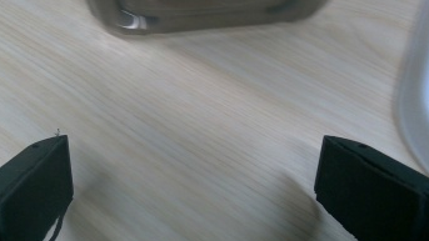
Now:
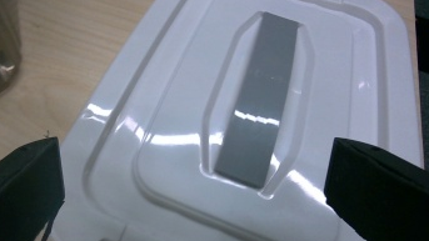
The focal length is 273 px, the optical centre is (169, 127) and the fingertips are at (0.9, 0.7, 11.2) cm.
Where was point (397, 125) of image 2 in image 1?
out of view
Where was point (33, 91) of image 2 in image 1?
[337, 20]
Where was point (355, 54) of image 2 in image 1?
out of view
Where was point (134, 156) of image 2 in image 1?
out of view
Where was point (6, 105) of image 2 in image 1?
[314, 30]
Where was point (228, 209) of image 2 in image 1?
out of view
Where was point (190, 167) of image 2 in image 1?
out of view
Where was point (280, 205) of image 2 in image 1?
out of view
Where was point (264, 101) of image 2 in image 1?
out of view
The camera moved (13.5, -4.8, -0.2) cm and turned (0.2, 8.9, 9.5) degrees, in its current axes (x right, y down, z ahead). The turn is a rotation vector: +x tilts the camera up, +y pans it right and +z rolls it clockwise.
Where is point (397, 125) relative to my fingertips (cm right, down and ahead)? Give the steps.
Same point in image 1: out of view, so can't triangulate
Depth ≈ 14.8 cm
Right of the camera = (x − centre x) × depth / focal length = (397 − 169) × 14.8 / 273 = 12.4 cm
Down from the camera = (y − centre y) × depth / focal length = (125 − 127) × 14.8 / 273 = -0.1 cm
Offset = (right, down, depth) − fingertips = (12.4, -0.1, 14.8) − (0.9, 0.7, 11.2) = (11.5, -0.8, 3.6) cm
Would the fingertips close on that exact spot? no
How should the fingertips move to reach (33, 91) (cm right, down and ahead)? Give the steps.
Same point in image 1: (337, 20)
Lens distortion: small
Corrected for the turn = (337, 20) rotated by (-0.2, -8.9, -9.5) degrees = (265, 8)
Disparity in x = 265 − 33 = 232 px
Pixels from centre = 265 − 169 = 96 px
Depth = (focal length × move right − pixels from centre × move ahead) / disparity = (273 × 13.5 − 96 × (-0.2)) / 232 = (3685.5 − (-19.2)) / 232 = 3704.7 / 232 = 16.0 cm
Right of the camera = (x − centre x) × depth / focal length = (33 − 169) × 16.0 / 273 = -8.0 cm
Down from the camera = (y − centre y) × depth / focal length = (91 − 127) × 16.0 / 273 = -2.1 cm
Offset = (right, down, depth) − fingertips = (-8.0, -2.1, 16.0) − (0.9, 0.7, 11.2) = (-8.9, -2.8, 4.8) cm
Would the fingertips close on that exact spot? no
